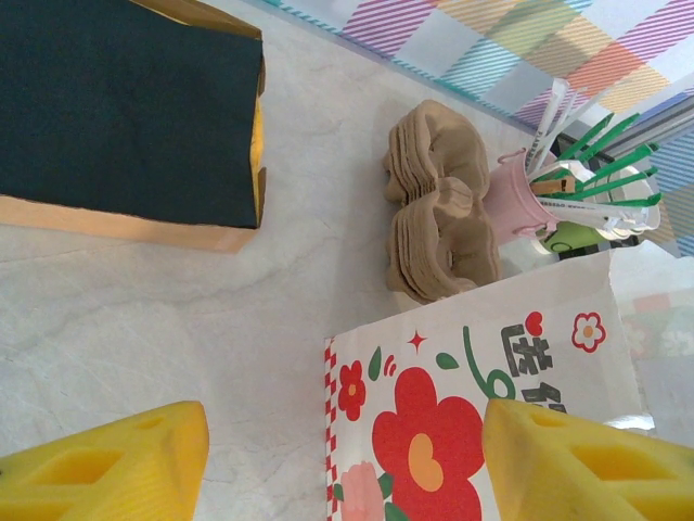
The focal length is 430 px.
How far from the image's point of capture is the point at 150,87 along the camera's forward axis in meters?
0.340

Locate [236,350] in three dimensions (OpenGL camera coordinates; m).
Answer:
(-0.086, -0.073, -0.351)

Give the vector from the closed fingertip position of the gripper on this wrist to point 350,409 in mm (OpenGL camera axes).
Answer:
(7, -83, -247)

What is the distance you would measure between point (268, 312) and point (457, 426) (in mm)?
194

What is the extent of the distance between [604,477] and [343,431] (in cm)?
29.5

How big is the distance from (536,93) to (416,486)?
662mm

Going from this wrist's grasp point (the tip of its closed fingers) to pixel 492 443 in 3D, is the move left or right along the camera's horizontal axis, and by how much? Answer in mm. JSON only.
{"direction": "right", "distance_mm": 31}

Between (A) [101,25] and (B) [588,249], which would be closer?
(A) [101,25]

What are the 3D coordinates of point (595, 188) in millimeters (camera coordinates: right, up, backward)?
(288, 83, -477)

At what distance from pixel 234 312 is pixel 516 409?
11.99 inches

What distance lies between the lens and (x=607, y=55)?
0.627 m

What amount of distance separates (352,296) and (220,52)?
10.10 inches

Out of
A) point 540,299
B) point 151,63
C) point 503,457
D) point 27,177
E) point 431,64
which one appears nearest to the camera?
point 503,457

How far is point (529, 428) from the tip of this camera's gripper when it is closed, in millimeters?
38

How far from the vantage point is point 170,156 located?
0.327 m

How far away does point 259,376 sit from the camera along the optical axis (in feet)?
1.164

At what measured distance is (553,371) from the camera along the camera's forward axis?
0.637 feet

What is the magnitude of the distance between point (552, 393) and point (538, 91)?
2.111 ft

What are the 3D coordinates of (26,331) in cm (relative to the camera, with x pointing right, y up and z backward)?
(-20.9, -4.6, -28.1)

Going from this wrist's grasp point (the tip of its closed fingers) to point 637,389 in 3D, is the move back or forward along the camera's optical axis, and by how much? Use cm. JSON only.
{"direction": "forward", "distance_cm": 6.6}

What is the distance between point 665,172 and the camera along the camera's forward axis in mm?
768

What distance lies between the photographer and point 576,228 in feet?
1.852

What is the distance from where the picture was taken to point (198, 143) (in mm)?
346

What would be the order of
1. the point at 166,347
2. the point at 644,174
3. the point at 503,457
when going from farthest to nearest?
the point at 644,174, the point at 166,347, the point at 503,457

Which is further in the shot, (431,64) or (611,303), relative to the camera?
(431,64)

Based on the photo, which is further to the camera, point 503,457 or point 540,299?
point 540,299

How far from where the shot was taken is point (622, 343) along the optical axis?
165 mm
